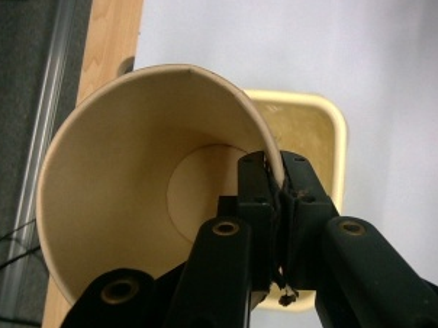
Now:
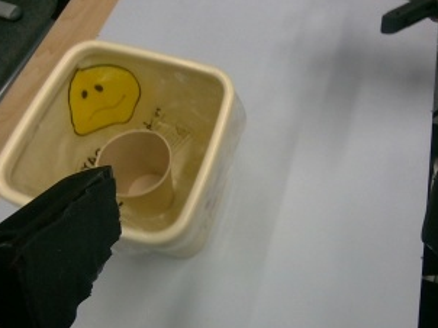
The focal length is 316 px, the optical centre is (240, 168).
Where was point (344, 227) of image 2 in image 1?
out of view
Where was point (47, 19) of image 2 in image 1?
out of view
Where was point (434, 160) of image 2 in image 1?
out of view
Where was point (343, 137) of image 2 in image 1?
out of view
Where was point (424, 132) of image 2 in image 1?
out of view
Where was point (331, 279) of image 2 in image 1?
out of view
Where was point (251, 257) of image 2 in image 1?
hidden
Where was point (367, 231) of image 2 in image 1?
out of view
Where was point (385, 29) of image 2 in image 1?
moved
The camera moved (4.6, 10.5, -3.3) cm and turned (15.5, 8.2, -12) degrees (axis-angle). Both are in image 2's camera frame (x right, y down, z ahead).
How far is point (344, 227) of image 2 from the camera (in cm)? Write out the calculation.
Match in image 1: out of view, so can't triangulate
Estimated depth ≈ 36.6 cm
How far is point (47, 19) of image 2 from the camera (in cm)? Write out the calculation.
Match in image 1: out of view, so can't triangulate
Estimated depth ≈ 138.0 cm
